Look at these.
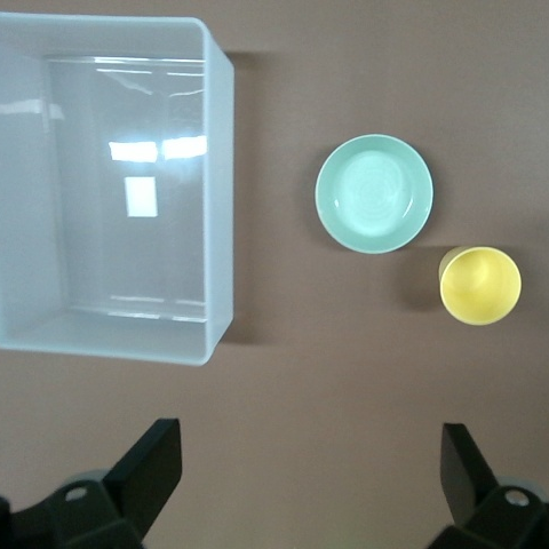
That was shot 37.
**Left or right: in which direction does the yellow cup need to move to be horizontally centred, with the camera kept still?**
left

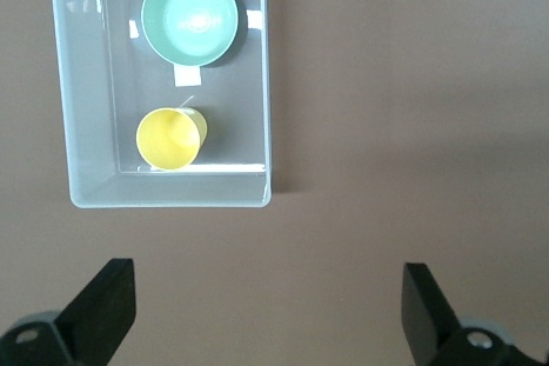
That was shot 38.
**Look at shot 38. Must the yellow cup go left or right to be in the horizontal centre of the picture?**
right

